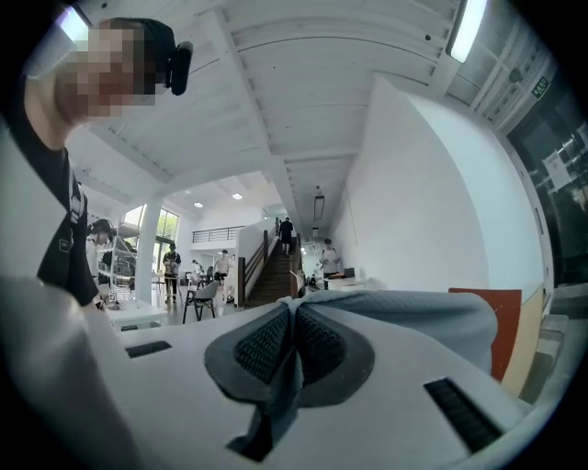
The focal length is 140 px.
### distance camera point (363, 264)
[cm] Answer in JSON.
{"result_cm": 203.3}

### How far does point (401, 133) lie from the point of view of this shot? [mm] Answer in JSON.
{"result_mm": 788}

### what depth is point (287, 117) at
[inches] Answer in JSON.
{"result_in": 53.8}

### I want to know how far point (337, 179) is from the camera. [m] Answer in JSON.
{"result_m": 2.596}

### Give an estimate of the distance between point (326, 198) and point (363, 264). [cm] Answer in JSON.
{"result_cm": 191.1}

